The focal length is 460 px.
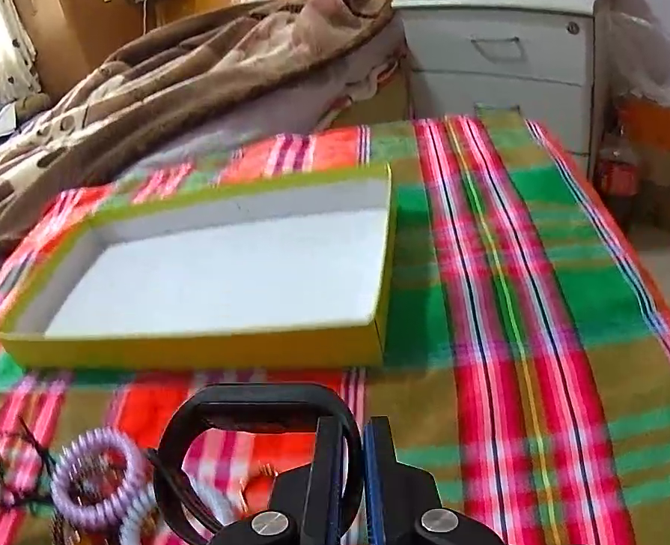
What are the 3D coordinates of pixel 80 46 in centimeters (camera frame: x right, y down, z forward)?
(-112.3, -102.5, 164.6)

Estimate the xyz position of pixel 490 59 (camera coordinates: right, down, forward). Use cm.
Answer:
(29.5, -41.7, 79.0)

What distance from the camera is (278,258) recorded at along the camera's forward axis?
30.5cm

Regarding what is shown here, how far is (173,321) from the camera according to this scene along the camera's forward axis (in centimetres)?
28.0

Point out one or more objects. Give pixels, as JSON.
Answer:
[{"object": "lilac coiled hair tie", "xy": [99, 480]}, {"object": "black rigid bangle", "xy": [245, 405]}]

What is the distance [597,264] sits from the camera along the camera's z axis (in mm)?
239

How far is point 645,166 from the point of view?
875 millimetres

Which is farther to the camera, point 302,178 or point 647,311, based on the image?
point 302,178

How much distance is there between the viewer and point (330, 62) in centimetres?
74.9

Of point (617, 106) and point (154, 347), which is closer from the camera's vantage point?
point (154, 347)

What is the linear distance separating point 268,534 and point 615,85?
115.3 cm

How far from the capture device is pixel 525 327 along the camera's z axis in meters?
0.219

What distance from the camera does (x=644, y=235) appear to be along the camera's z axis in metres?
0.955

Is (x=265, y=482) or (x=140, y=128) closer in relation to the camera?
(x=265, y=482)

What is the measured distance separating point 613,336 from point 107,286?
34.5 centimetres

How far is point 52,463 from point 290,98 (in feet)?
2.194

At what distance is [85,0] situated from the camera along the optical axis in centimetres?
157.4

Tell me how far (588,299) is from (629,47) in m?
0.964
